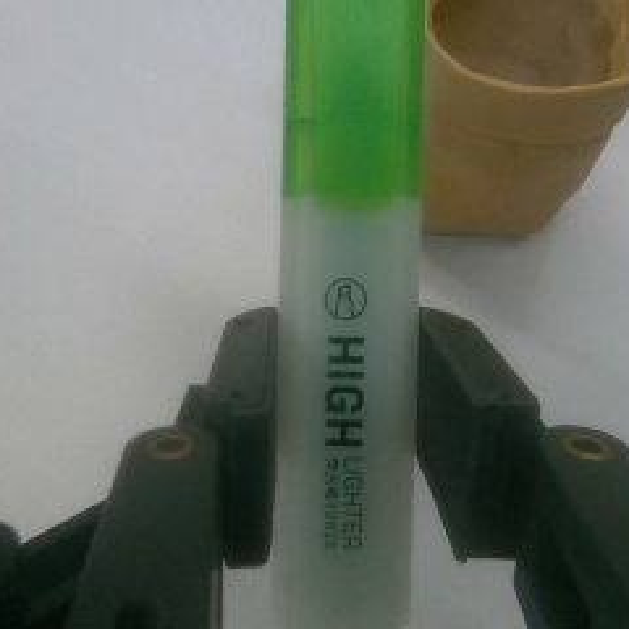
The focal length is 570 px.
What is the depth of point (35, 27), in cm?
27.4
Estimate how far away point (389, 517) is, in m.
0.086
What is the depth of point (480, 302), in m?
0.203
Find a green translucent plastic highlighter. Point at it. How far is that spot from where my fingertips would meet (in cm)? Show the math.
Where the fingertips would meet: at (337, 347), depth ≈ 11.2 cm
Green translucent plastic highlighter: at (352, 38), depth ≈ 8.2 cm
Forward = object depth - fingertip depth = 8.2 - 11.2 = -3.0 cm
Right of the fingertips ≈ 0.0 cm
Down from the fingertips ≈ -4.6 cm
Straight-line distance = √(forward² + right² + down²) = √((-3.0)² + 0.0² + (-4.6)²) = 5.5 cm
